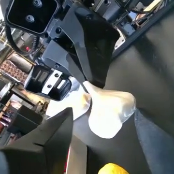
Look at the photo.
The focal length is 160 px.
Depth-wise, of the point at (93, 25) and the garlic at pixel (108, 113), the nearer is the garlic at pixel (108, 113).
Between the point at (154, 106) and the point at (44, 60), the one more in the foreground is the point at (44, 60).
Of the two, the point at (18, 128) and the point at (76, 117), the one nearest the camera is the point at (76, 117).
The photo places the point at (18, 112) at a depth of 323.5 cm.
